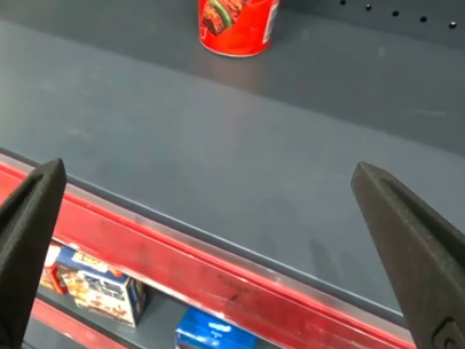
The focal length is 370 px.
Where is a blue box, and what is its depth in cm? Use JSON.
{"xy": [215, 346], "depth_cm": 43.8}
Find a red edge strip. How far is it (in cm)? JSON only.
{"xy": [320, 333], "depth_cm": 20.1}
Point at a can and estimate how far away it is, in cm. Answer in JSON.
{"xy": [238, 1], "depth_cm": 29.5}
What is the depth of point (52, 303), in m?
0.583
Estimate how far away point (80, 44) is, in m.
0.330
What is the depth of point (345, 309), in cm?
19.3
